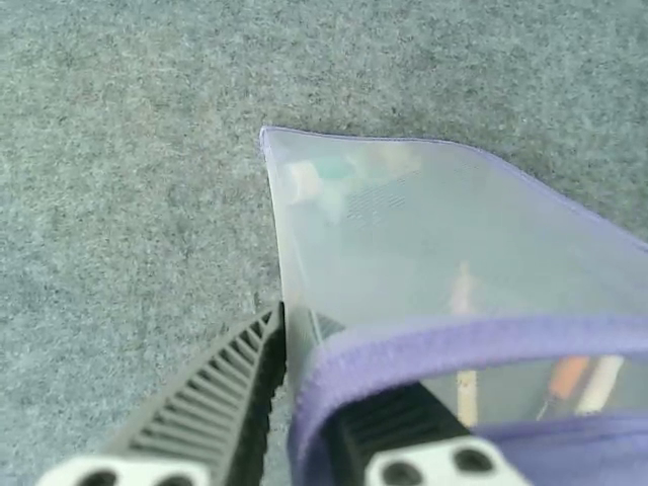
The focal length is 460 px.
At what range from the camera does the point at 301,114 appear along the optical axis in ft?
0.93

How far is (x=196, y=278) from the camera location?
269 mm

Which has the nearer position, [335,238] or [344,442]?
[344,442]

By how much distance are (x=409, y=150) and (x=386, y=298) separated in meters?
0.10

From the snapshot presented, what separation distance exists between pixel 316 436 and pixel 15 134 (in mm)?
277

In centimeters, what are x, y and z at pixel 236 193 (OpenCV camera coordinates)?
(-5.2, -3.0, 27.6)

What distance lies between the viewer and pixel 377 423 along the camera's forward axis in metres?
0.09

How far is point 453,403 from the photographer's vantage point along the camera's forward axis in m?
0.26

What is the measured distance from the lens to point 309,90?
0.941 feet

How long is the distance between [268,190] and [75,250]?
118mm

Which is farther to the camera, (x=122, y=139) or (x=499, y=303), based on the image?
(x=122, y=139)

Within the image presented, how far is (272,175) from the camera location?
0.27 meters

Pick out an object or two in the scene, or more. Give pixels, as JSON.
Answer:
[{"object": "clear pouch", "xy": [404, 232]}]

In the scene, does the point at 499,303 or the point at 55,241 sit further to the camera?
the point at 55,241

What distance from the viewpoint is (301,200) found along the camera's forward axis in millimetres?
267

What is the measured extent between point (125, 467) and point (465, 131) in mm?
269

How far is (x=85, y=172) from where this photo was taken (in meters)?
0.27

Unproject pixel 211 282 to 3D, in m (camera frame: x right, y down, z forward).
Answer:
(-0.065, 0.023, 0.269)
